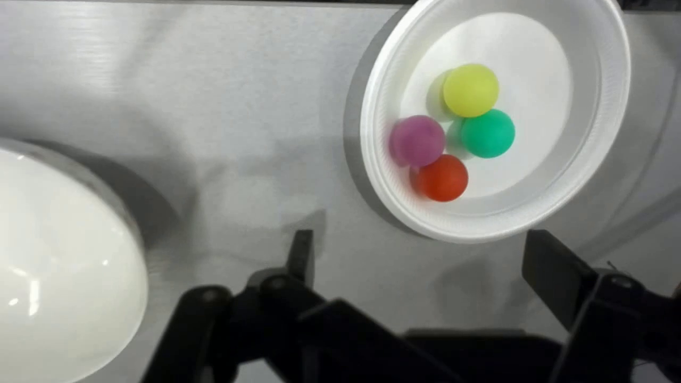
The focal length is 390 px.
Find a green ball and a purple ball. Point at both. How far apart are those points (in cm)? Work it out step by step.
Green ball: pixel (488, 131), depth ≈ 29.7 cm
Purple ball: pixel (417, 136), depth ≈ 28.3 cm
Offset across the image ≈ 5.7 cm
Depth offset = 29.7 - 28.3 = 1.4 cm
Total distance = sqrt(offset across the image^2 + depth offset^2) = sqrt(5.7^2 + 1.4^2) = 5.9 cm
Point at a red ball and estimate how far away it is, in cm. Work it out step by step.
Position in the image: (443, 176)
Opposite edges: (422, 192), (465, 167)
Size in pixels = sqrt((465 - 422)^2 + (192 - 167)^2) = 50 px
Real size ≈ 3.8 cm
Distance from the camera = focal length * real size / size in pixels = 390 * 3.8 / 50 = 29.6 cm
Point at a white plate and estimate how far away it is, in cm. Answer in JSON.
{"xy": [551, 43], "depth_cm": 30.9}
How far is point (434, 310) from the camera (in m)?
0.41
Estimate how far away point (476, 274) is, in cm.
40.1
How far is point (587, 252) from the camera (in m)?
0.41
